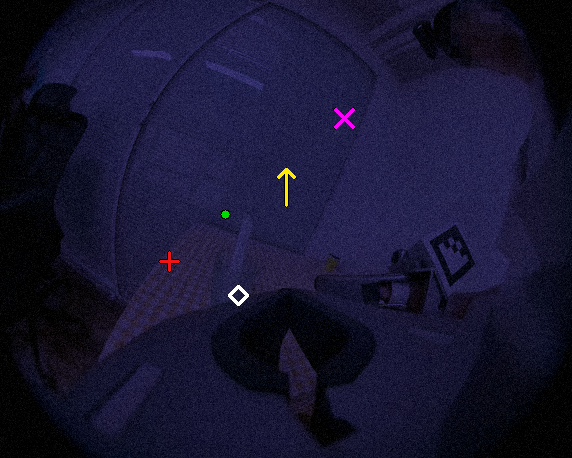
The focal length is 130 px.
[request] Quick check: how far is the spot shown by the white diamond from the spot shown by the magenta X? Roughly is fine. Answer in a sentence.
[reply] Measured in 3D, the distance from the spot shown by the white diamond to the spot shown by the magenta X is 40 inches.
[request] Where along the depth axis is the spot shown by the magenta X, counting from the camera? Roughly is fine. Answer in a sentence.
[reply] The camera depth at the spot shown by the magenta X is 27 inches.
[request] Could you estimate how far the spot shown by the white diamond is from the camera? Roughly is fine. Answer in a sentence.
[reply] Looking through the camera, the spot shown by the white diamond is about 8 inches away.
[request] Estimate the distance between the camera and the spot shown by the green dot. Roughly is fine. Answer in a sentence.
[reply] The camera sees the spot shown by the green dot at a depth of 24 inches.
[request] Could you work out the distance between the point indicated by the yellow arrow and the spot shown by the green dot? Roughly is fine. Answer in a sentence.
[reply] The actual distance between the point indicated by the yellow arrow and the spot shown by the green dot is close to 15 inches.
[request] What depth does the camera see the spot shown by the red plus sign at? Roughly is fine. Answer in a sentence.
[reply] The camera is separated from the spot shown by the red plus sign by 9 inches.
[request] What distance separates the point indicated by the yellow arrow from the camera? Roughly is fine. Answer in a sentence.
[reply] The picture puts the point indicated by the yellow arrow at a depth of 26 inches.
